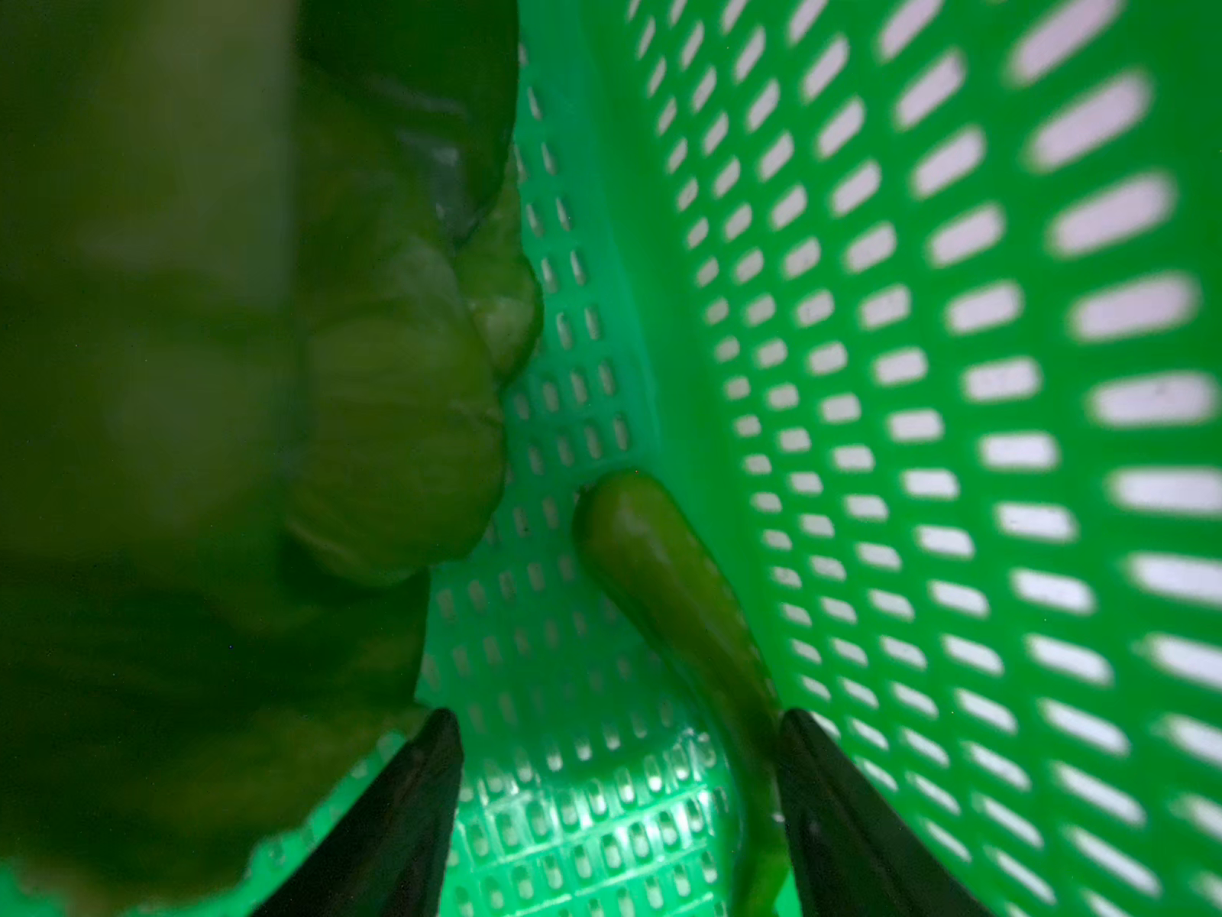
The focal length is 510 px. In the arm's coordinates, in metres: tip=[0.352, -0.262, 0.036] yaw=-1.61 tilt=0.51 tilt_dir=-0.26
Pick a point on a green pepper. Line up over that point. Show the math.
Green pepper: pixel (662, 578)
Spot straight below the gripper: (602, 700)
Offset right in the picture ≈ 0.009 m
Offset up in the picture ≈ 0.029 m
Picture right, in the arm's axes = (cos(yaw), sin(yaw)) = (cos(-1.61), sin(-1.61)) = (-0.039, -0.999)
Picture up, in the arm's axes = (-sin(yaw), cos(yaw)) = (0.999, -0.039)
Move = offset right × picture right + offset up × picture up = 0.009 × (-0.039, -0.999) + 0.029 × (0.999, -0.039) = (0.029, -0.010) m
Goal = tip + move = (0.352, -0.262) + (0.029, -0.010) = (0.381, -0.272) m
Length of the move = √(0.029² + (-0.010)²) = 0.031 m
Lined up before the move (within 0.02 m)? 0.031 ≥ 0.02, so no
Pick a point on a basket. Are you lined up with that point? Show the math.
Basket: pixel (910, 239)
Spot straight below the gripper: (602, 700)
Offset right in the picture ≈ 0.029 m
Offset up in the picture ≈ 0.072 m
Picture right, in the arm's axes = (cos(yaw), sin(yaw)) = (cos(-1.61), sin(-1.61)) = (-0.039, -0.999)
Picture up, in the arm's axes = (-sin(yaw), cos(yaw)) = (0.999, -0.039)
Move = offset right × picture right + offset up × picture up = 0.029 × (-0.039, -0.999) + 0.072 × (0.999, -0.039) = (0.071, -0.032) m
Goal = tip + move = (0.352, -0.262) + (0.071, -0.032) = (0.423, -0.294) m
Length of the move = √(0.071² + (-0.032)²) = 0.078 m
Lined up (within 0.02 m)? 0.078 ≥ 0.02, so no
